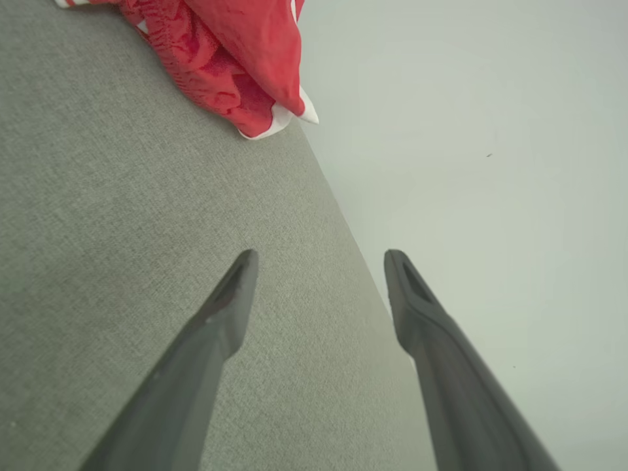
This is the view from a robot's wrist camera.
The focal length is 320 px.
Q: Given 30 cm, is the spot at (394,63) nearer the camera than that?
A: Nope.
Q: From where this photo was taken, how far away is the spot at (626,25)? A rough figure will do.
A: Approx. 41 cm.
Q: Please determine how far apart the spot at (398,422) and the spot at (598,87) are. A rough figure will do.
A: Approx. 56 cm.
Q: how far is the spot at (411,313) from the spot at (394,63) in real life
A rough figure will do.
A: Approx. 51 cm.
